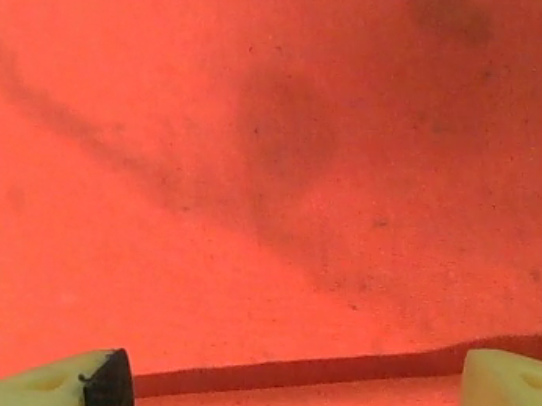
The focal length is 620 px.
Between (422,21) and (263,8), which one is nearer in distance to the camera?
(422,21)

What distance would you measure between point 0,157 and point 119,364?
17.0 cm

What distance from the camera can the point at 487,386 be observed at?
0.08 metres

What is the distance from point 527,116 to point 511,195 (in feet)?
0.07

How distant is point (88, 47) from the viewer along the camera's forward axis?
22.2cm

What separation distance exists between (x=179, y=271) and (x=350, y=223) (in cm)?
6.0

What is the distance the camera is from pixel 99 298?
0.708 feet

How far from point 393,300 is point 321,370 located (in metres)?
0.03

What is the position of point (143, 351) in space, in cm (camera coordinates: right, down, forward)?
(-4.2, 4.8, 20.8)

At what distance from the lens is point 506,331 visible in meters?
0.16

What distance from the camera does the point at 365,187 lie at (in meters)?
0.18

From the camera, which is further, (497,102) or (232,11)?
(232,11)

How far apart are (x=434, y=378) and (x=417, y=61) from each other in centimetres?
8.8

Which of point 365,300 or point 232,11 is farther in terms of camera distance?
point 232,11

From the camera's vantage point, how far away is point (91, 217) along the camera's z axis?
0.717 ft

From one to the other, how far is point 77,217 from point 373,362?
0.373 ft

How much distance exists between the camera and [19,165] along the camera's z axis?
0.23m

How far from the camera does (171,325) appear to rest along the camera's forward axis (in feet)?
0.67

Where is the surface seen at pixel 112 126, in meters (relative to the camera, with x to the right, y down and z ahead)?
(-0.056, -0.027, 0.217)

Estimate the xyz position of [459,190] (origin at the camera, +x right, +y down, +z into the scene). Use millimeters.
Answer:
(52, -4, 170)

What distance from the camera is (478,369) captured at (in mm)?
87
